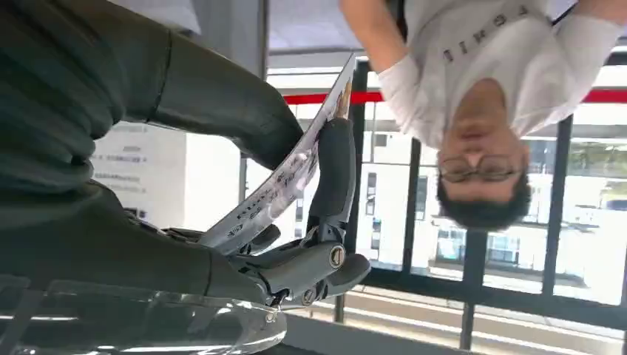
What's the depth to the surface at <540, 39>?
around 0.685 m

